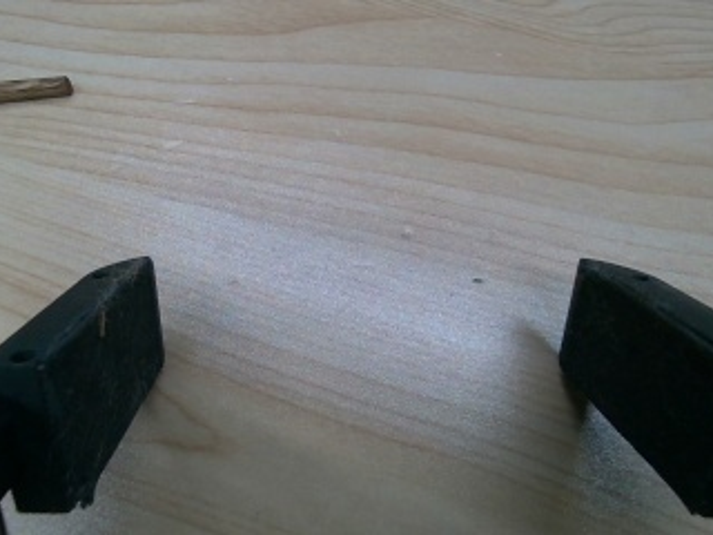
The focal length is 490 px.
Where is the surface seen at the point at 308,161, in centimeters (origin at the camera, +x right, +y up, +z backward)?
(-1.2, 2.7, -12.1)

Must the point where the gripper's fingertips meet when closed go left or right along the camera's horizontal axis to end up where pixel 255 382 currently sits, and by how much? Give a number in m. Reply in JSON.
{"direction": "left", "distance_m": 0.021}

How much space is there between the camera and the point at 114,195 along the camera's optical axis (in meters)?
0.11

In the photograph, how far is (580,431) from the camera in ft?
0.32

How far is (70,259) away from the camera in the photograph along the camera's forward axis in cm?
10.5

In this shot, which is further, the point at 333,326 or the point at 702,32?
the point at 702,32

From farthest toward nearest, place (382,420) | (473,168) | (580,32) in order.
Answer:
(580,32)
(473,168)
(382,420)

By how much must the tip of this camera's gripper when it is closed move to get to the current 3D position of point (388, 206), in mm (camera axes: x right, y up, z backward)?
(7, 21, -4)

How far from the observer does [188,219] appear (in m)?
0.11

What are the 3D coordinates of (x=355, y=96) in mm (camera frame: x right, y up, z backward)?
(-1, 46, -132)

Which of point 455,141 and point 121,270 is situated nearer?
point 121,270

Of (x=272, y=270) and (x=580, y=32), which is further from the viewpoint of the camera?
(x=580, y=32)

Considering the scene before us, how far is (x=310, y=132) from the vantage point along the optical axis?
126 millimetres

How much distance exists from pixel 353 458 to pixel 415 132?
81mm

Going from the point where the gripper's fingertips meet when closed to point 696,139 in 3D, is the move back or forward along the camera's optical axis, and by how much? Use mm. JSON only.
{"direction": "forward", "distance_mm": 20}

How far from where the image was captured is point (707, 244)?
4.63 inches

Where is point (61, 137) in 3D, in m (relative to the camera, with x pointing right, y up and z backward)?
(-0.077, 0.034, -0.120)

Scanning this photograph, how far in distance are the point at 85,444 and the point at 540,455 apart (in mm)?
78

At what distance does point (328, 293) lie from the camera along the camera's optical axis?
10.6cm

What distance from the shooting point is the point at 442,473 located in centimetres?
9.1

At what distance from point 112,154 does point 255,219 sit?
4.2 centimetres

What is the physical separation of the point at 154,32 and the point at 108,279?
10.3 centimetres

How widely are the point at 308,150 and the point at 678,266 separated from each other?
9.0 cm

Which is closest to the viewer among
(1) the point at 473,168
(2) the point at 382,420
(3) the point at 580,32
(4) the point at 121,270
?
(4) the point at 121,270

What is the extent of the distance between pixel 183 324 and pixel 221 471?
3.1cm

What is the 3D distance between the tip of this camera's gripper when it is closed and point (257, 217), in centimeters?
3.0

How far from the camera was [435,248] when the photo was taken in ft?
0.37
